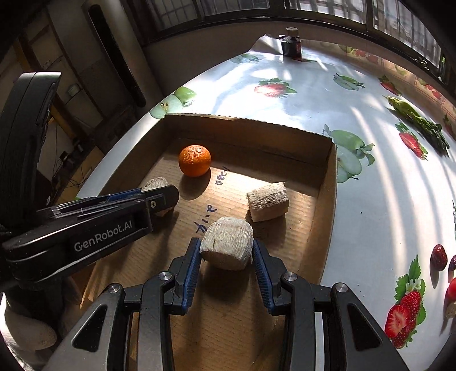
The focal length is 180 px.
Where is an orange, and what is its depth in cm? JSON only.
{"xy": [195, 159], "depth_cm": 16.2}
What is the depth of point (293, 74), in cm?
28.4
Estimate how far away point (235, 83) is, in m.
0.292
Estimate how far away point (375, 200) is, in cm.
12.8
